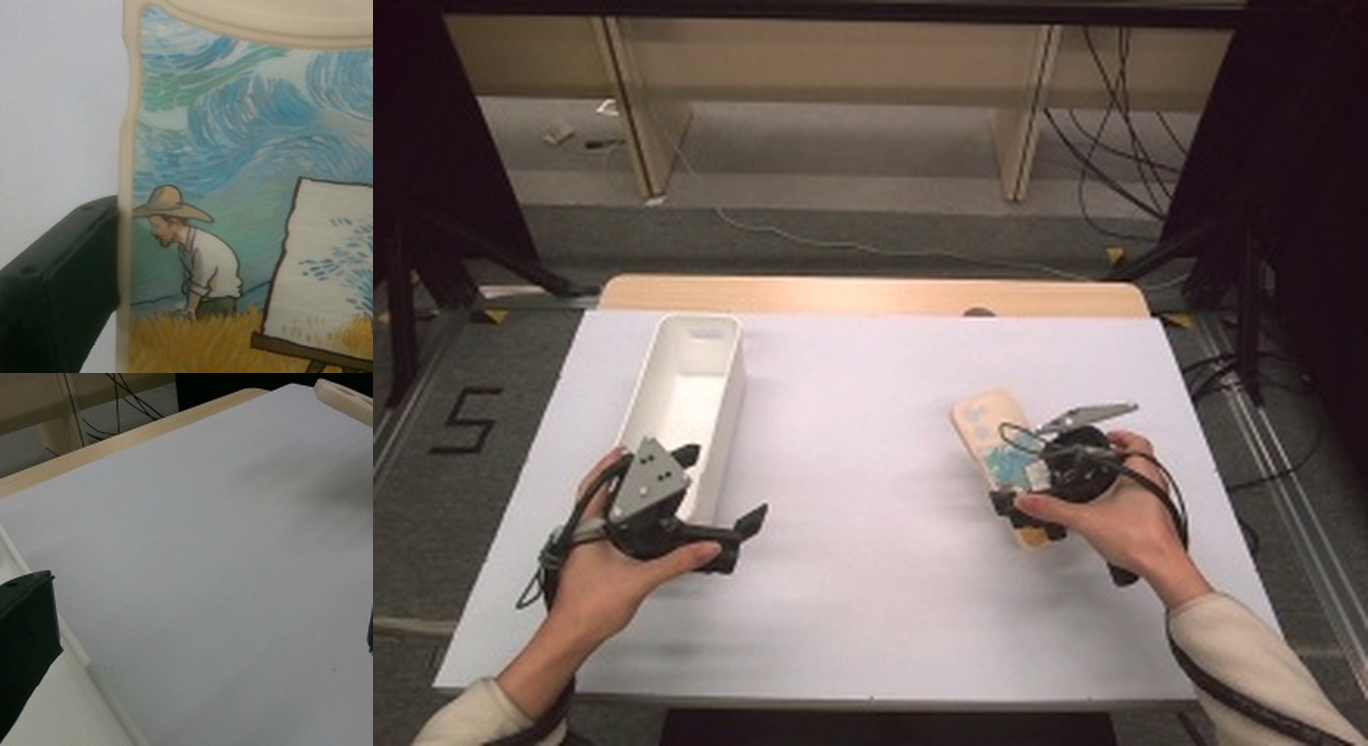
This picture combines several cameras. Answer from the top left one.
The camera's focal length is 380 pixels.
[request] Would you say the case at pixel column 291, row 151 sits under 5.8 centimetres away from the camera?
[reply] No
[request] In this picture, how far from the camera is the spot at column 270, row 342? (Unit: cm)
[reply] 7.3 centimetres
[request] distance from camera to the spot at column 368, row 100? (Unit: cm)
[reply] 7.2 centimetres
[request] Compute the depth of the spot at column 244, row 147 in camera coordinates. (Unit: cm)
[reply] 7.7 centimetres
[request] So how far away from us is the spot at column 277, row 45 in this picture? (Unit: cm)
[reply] 7.5 centimetres
